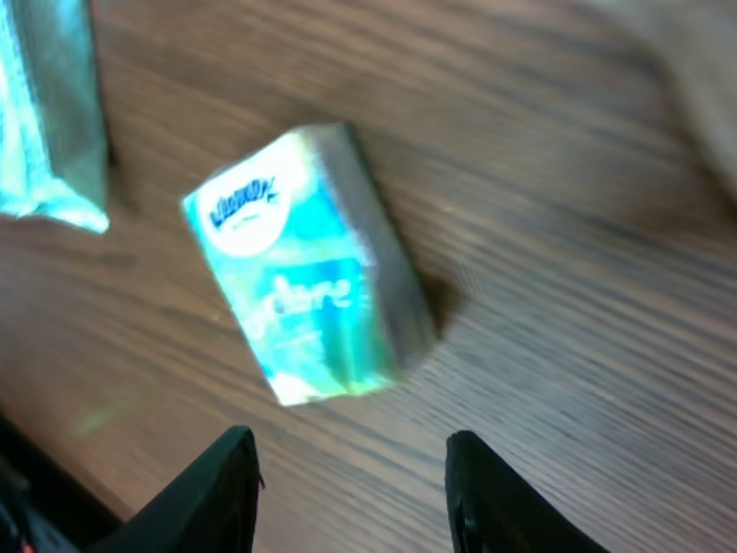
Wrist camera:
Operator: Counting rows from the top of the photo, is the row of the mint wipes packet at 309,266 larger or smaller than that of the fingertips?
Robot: smaller
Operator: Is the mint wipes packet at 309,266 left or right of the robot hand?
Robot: left
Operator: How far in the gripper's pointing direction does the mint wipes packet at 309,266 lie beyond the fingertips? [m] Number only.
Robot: 0.048
